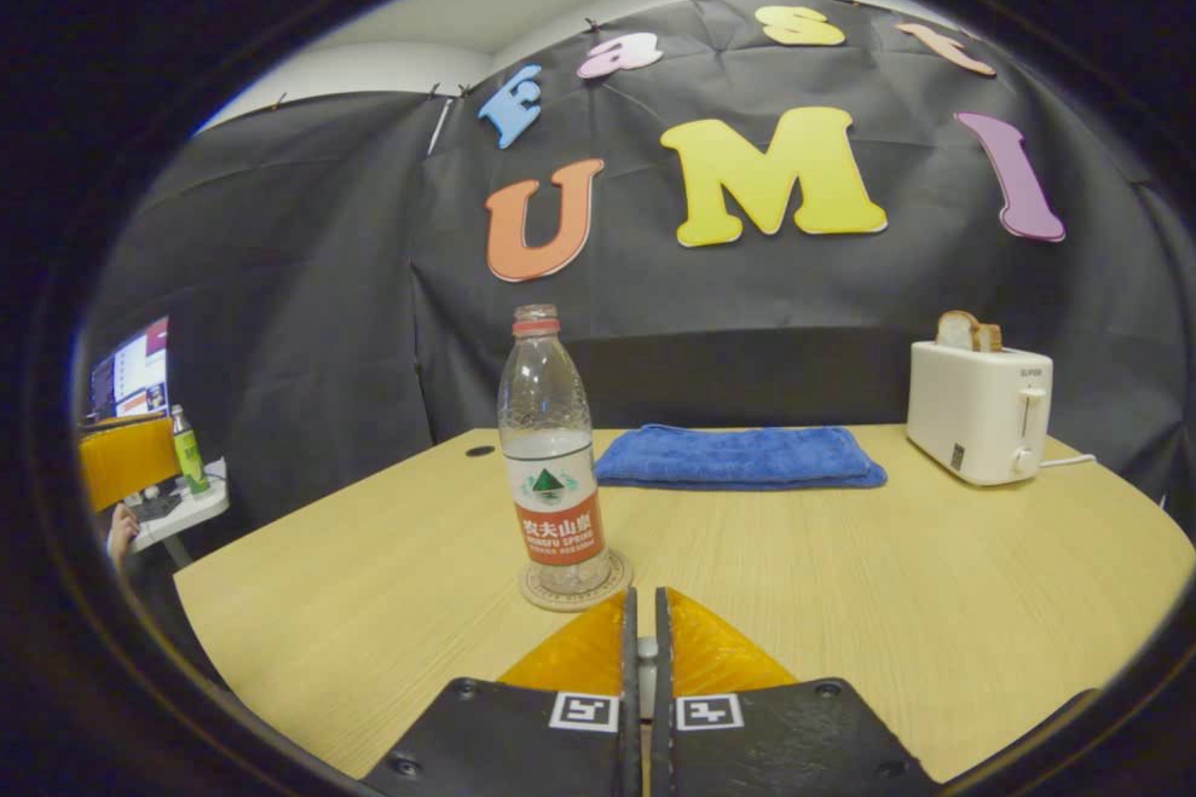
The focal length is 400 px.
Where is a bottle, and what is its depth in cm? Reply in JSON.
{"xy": [543, 403], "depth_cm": 22.8}
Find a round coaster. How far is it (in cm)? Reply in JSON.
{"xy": [548, 600], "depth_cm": 27.1}
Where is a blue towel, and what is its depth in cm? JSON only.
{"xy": [666, 457], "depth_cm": 51.8}
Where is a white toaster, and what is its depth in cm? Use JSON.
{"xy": [978, 400], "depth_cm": 31.4}
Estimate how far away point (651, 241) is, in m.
0.639
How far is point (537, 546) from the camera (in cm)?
25.9
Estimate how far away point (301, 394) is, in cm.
78.3
